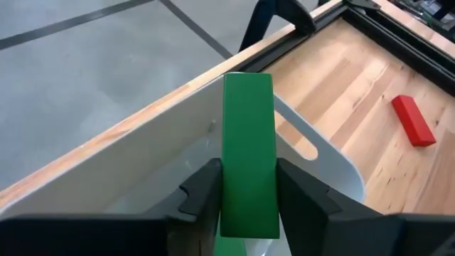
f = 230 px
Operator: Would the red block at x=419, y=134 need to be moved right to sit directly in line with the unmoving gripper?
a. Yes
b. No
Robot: b. No
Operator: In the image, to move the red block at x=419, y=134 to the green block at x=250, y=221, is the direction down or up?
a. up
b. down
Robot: b. down
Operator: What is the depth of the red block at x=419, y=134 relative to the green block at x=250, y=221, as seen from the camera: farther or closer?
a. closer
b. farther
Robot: b. farther
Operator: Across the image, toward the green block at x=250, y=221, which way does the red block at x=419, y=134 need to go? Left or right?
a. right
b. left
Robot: b. left
